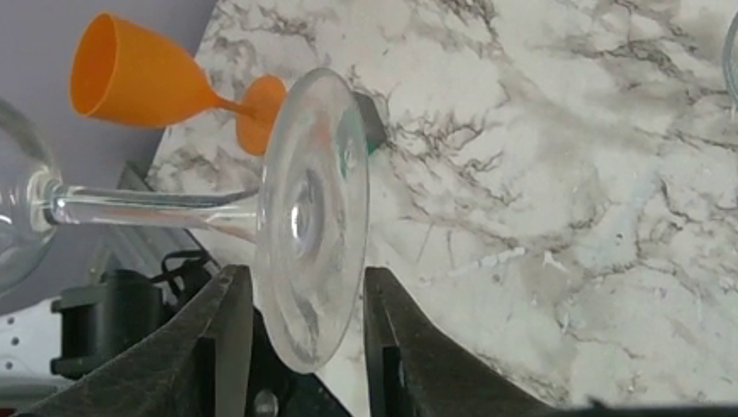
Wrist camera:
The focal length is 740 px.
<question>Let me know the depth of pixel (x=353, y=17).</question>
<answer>60 centimeters</answer>
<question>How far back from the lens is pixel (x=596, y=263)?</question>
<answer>42 centimeters</answer>
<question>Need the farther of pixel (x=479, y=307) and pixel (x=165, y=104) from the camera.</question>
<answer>Pixel (x=165, y=104)</answer>
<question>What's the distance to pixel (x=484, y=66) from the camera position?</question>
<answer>50 centimeters</answer>
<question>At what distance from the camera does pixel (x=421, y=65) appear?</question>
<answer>54 centimeters</answer>
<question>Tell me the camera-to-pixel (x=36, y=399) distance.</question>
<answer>54 centimeters</answer>
